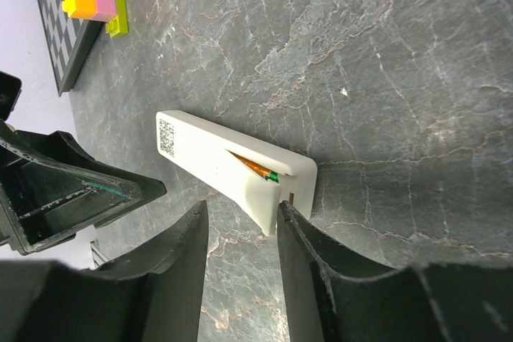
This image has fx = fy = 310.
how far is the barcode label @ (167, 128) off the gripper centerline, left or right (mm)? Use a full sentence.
Taken left-right from the claw, the barcode label @ (167, 128) is located 59 mm to the left.
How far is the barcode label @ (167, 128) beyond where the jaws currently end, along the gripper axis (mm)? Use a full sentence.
To be level with the barcode label @ (167, 128), the gripper must still advance 92 mm.
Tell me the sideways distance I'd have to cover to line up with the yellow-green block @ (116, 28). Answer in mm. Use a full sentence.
The arm's lateral step to align the jaws with the yellow-green block @ (116, 28) is 132 mm to the left.
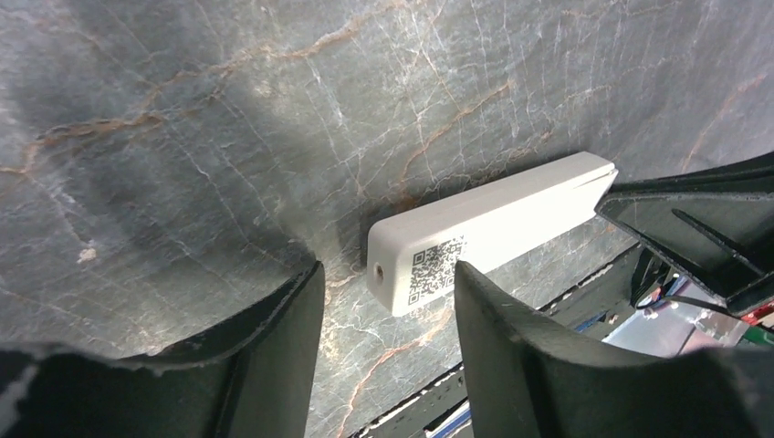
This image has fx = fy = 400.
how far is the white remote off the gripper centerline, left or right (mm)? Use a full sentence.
Taken left-right from the claw, the white remote is located 37 mm to the right.
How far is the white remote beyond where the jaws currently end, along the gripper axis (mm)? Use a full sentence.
To be level with the white remote, the gripper must still advance 17 mm.
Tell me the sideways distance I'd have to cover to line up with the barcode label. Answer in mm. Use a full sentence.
The arm's lateral step to align the jaws with the barcode label is 17 mm to the right.
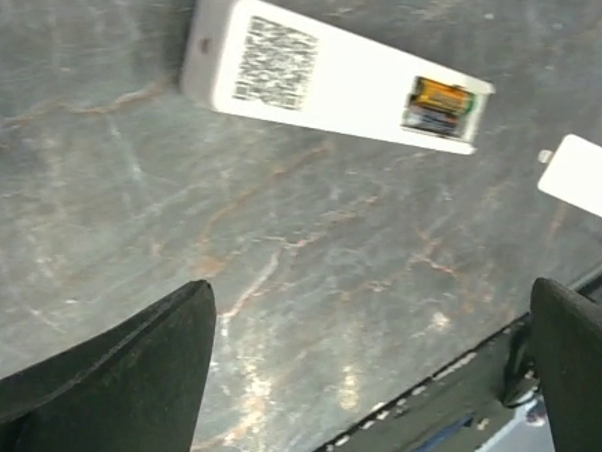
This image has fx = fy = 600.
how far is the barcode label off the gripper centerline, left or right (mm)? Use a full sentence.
Taken left-right from the claw, the barcode label is located 29 mm to the left.
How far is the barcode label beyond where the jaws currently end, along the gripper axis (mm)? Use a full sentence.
To be level with the barcode label, the gripper must still advance 76 mm.
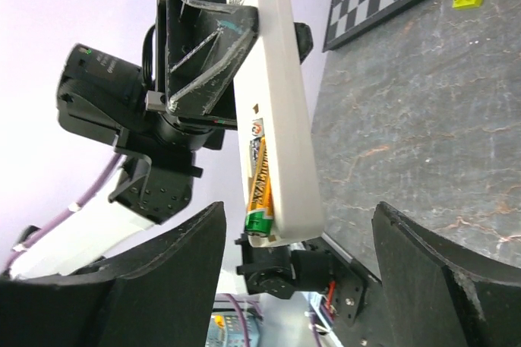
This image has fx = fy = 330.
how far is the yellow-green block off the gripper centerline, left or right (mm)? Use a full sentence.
Taken left-right from the claw, the yellow-green block is located 177 mm to the right.
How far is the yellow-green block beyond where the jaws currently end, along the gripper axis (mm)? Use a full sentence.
To be level with the yellow-green block, the gripper must still advance 270 mm.
